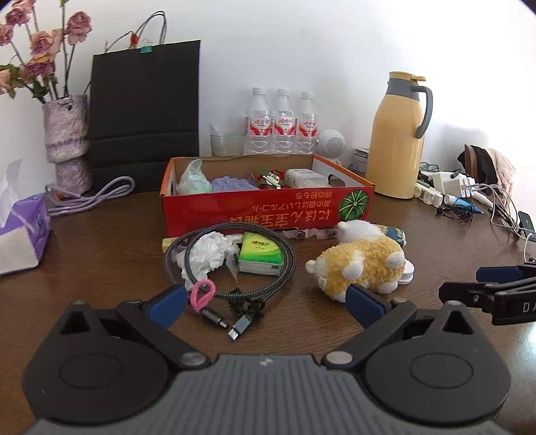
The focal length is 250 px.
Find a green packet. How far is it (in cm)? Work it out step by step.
Position in the image: (260, 253)
Edge pixels: (240, 251), (284, 258)
Size in pixels = √((284 - 240)² + (258 - 251)²) = 45 px
True size ≈ 5.0 cm
Distance from the camera = focal length · true size / size in pixels = 250 · 5.0 / 45 = 27.8 cm
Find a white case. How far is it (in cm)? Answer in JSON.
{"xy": [307, 177], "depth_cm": 48.1}
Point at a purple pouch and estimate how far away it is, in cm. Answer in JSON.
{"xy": [231, 184], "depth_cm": 50.7}
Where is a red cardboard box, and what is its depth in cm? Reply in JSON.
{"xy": [268, 209], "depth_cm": 33.8}
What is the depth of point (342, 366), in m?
0.056
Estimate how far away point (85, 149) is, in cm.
43.9
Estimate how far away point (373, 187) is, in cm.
37.5
